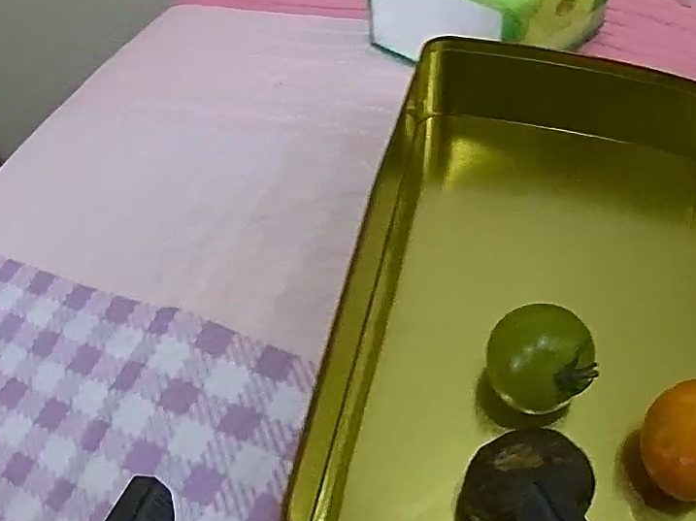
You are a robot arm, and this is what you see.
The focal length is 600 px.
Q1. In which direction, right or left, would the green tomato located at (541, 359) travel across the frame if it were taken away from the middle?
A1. right

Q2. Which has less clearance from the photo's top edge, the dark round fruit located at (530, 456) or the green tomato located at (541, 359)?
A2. the green tomato

